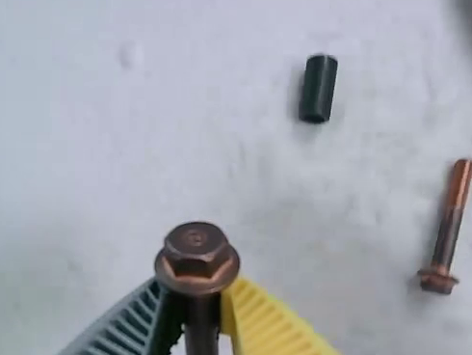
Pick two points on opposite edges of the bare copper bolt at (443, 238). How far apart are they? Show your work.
True size ≈ 7.2 cm
Edge pixels: (436, 292), (453, 167)
Apparent size = √((453 - 436)² + (292 - 167)²) = 126 px
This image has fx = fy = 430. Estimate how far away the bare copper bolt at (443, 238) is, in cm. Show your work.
Distance = focal length × true size / apparent size = 430 × 7.2 / 126 = 24.6 cm
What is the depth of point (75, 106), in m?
0.277
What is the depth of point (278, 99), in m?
0.265
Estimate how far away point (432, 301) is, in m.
0.238
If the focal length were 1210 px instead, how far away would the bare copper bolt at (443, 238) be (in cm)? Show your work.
Distance = focal length × true size / apparent size = 1210 × 7.2 / 126 = 69.1 cm
